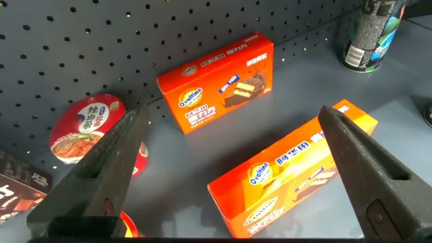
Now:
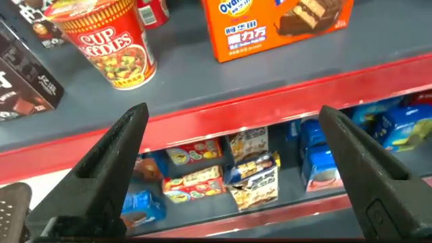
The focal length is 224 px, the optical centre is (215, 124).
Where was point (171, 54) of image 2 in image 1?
[175, 228]
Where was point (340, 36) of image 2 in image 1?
hidden
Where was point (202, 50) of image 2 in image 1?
[211, 219]
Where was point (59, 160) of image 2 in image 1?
out of view
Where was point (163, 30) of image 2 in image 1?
[148, 179]
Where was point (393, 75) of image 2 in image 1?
hidden
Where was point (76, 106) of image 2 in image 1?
out of view
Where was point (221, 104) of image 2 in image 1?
out of view
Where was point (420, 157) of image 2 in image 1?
hidden
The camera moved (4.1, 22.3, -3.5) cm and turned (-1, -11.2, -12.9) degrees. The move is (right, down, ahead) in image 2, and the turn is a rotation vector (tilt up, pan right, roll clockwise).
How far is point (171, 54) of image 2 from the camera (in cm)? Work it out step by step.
In image 1: (175, 228)
Lens distortion: small
Corrected for the turn = (175, 228) rotated by (1, 11.2, 12.9) degrees = (198, 214)
Shift in y = 214 - 54 = 160 px
Pixels from centre = 214 - 124 = 90 px
Depth = (focal length × move down - pixels from centre × move ahead) / shift = (224 × 22.3 - 90 × (-3.5)) / 160 = (4995.2 - (-315)) / 160 = 5310.2 / 160 = 33.2 cm
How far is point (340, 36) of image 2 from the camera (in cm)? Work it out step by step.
In image 1: hidden, so can't triangulate
Depth ≈ 28.1 cm
